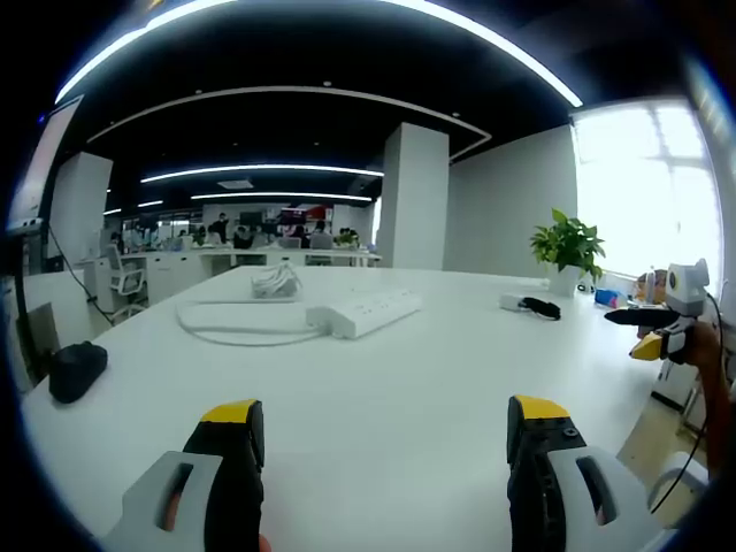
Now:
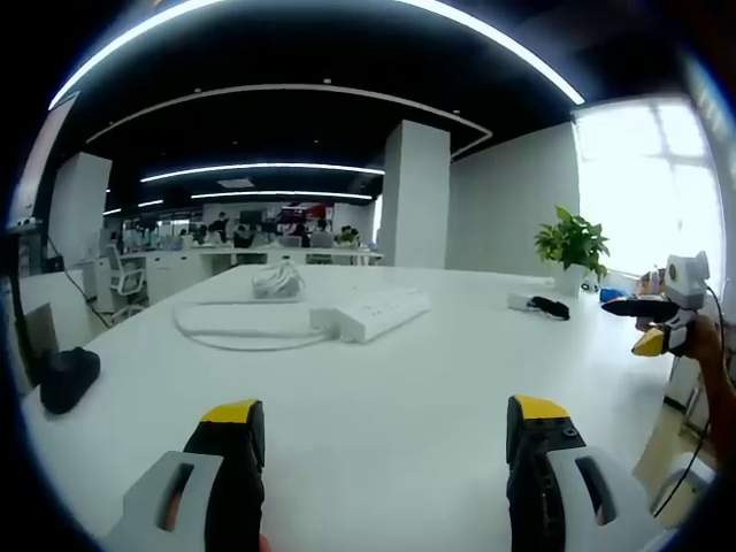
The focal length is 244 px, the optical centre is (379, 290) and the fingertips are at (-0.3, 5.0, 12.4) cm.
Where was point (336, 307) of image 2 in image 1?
[331, 306]
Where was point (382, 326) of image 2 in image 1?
[372, 323]
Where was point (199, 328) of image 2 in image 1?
[201, 325]
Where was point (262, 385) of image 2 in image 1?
[261, 382]
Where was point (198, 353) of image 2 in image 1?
[200, 348]
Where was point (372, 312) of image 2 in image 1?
[363, 311]
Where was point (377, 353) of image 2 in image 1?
[371, 351]
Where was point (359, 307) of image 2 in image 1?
[353, 307]
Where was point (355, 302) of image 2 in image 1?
[350, 302]
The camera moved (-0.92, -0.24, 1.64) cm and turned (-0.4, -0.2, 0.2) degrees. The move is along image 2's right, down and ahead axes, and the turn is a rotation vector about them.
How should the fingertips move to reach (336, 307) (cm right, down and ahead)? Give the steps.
Match in image 1: (331, 306)
Lens distortion: small
With the camera's turn undone = (331, 306) rotated by (0.4, 0.2, -0.2) degrees = (332, 304)
Parallax in x = 332 - 336 = -4 px, too small to triangulate
Estimated depth ~ 29.4 cm
Right of the camera = (x - centre x) * depth / focal length = (336 - 379) * 29.4 / 244 = -5.2 cm
Down from the camera = (y - centre y) * depth / focal length = (307 - 290) * 29.4 / 244 = 2.0 cm
From the fingertips = (right, down, depth) - fingertips = (-5.2, 2.0, 29.4) - (-0.3, 5.0, 12.4) = (-4.9, -3.0, 17.0) cm
If I closed now, would that point be between the fingertips? no
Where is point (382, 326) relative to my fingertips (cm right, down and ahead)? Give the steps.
Match in image 1: (372, 323)
Lens distortion: small
With the camera's turn undone = (372, 323) rotated by (0.4, 0.2, -0.2) degrees = (373, 321)
Parallax in x = 373 - 382 = -9 px, too small to triangulate
Estimated depth ~ 30.2 cm
Right of the camera = (x - centre x) * depth / focal length = (382 - 379) * 30.2 / 244 = 0.4 cm
Down from the camera = (y - centre y) * depth / focal length = (326 - 290) * 30.2 / 244 = 4.5 cm
From the fingertips = (right, down, depth) - fingertips = (0.4, 4.5, 30.2) - (-0.3, 5.0, 12.4) = (0.7, -0.5, 17.8) cm
If I closed now, would that point be between the fingertips? no
